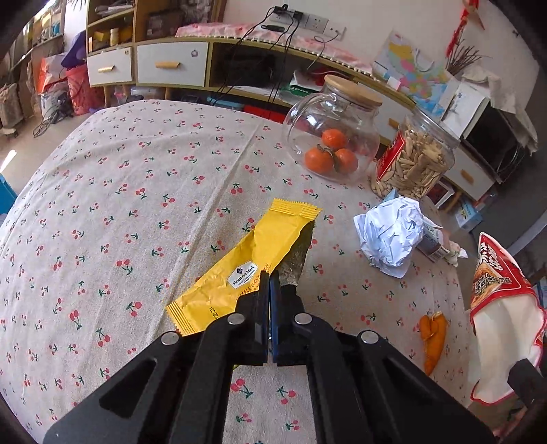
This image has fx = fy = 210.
Prompt: What's the distance from my viewpoint to the spot at pixel (148, 165)?
Response: It's 22.7cm away.

Prompt: Tell me how far into the scene the spot at pixel (202, 57) sits, measured from the camera.
Response: The depth is 58.8cm.

Prompt: By how much does the camera's distance to the spot at pixel (305, 82) exceed its distance to the spot at pixel (368, 79)?
Response: Just about 12.1cm.

Prompt: The spot at pixel (175, 67) is how far from the camera?
Response: Roughly 61.7cm.

Prompt: What's the depth to the spot at pixel (372, 324)?
Response: It's 17.8cm away.

Prompt: Estimate how far the spot at pixel (148, 165) lies from the spot at pixel (368, 79) in the physical scene.
Response: The distance is about 75.6cm.

